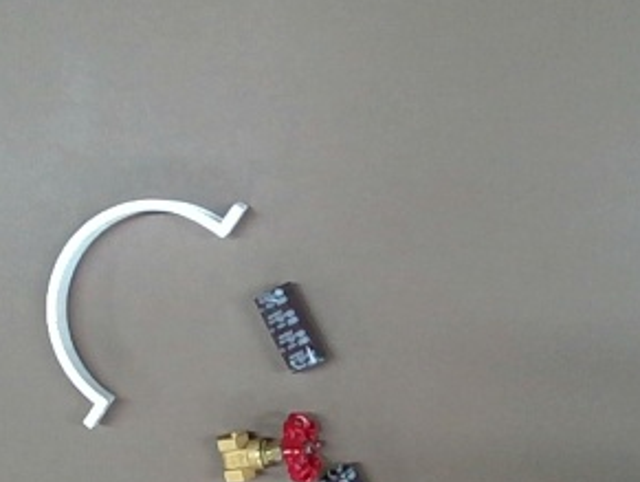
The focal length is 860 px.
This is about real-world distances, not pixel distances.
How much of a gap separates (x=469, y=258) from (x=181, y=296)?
0.701 ft

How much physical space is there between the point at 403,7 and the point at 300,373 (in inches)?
10.72

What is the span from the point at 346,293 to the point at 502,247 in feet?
0.385

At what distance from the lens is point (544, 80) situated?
626 millimetres

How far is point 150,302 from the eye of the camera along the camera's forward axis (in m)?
0.635

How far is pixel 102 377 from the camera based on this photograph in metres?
0.637

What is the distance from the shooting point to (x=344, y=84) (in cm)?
63.1

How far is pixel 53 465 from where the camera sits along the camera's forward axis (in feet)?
2.090

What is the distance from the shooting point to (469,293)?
2.056 ft

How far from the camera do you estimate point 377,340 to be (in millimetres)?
629

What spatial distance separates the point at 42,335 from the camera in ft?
2.093

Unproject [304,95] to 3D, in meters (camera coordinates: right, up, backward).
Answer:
(-0.012, 0.103, -0.632)

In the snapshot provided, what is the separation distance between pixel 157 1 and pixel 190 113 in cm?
8.4

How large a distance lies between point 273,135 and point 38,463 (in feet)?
1.012

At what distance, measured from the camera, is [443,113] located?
2.062 feet

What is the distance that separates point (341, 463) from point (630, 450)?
8.34 inches

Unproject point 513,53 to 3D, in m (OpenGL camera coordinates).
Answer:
(0.136, 0.130, -0.627)

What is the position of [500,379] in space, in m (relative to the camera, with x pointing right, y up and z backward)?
(0.132, -0.102, -0.626)
